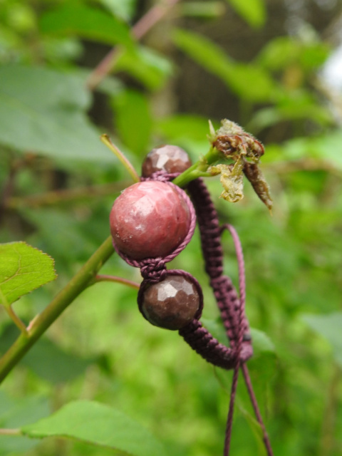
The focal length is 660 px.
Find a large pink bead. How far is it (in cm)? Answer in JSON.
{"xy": [149, 220], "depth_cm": 13.5}
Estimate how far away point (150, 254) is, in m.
0.138
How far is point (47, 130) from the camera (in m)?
0.237
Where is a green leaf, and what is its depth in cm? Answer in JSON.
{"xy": [97, 429], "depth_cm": 16.5}
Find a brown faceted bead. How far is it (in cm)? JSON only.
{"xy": [171, 302], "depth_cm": 13.6}
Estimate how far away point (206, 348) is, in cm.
14.4
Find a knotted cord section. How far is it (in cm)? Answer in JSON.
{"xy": [218, 288], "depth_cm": 15.9}
